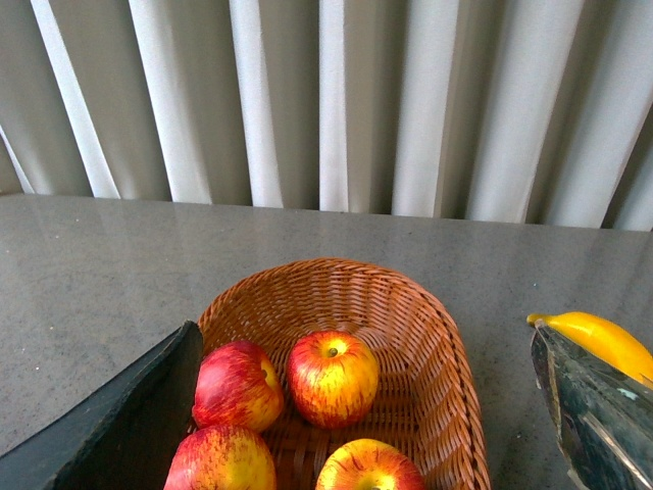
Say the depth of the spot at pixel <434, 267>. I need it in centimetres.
about 55.1 centimetres
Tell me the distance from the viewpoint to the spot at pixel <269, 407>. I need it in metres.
about 0.291 metres
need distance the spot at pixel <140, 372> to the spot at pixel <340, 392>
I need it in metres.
about 0.229 metres
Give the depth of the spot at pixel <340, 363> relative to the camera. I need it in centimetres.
about 29.7 centimetres
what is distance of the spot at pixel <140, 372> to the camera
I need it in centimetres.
about 7.8 centimetres
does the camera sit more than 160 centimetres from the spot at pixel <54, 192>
no
